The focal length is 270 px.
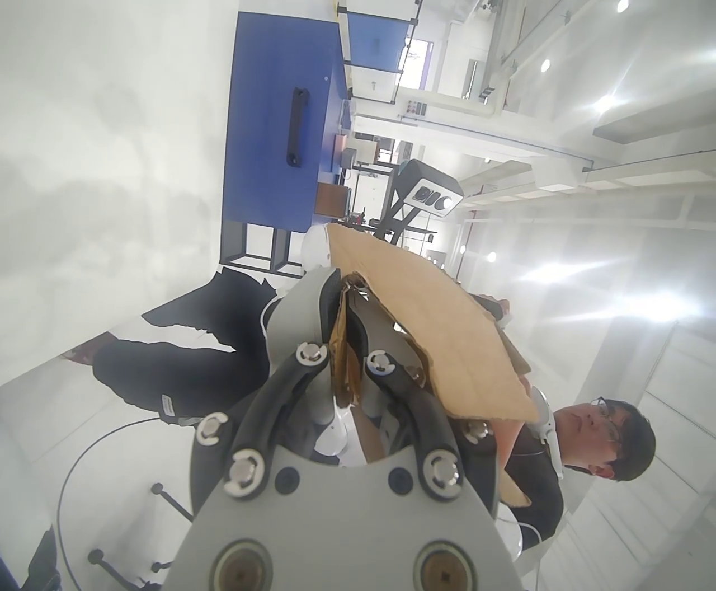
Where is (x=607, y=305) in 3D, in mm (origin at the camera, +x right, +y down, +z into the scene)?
(4252, 171, 4177)

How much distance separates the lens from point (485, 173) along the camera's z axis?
251.90 inches

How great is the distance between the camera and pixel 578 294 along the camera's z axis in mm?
4588

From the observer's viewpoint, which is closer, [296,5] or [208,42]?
[208,42]

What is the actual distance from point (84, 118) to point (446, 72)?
708.7 cm

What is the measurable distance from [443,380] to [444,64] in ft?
23.687

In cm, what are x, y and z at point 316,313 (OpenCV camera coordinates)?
(-1.3, 0.7, 11.5)

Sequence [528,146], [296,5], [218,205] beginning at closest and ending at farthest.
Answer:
[218,205] → [296,5] → [528,146]

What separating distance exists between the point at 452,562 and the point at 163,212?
42.4 cm

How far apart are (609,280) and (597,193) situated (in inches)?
71.81

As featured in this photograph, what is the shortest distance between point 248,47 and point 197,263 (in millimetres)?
417

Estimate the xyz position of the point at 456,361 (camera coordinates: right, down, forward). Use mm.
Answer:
(40, 24, 98)

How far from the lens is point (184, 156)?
14.23 inches

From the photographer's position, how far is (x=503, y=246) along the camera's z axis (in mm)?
6214

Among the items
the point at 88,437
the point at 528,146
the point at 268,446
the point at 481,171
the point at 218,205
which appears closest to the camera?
the point at 268,446

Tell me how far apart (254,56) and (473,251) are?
7.293 metres

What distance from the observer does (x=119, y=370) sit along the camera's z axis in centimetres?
62.7

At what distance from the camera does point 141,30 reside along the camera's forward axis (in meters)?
0.244

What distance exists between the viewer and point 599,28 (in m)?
3.350

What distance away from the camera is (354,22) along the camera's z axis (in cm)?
363.3

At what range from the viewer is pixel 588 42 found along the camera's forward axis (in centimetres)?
360.0

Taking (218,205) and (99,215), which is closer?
(99,215)

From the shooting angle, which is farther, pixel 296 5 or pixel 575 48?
pixel 575 48
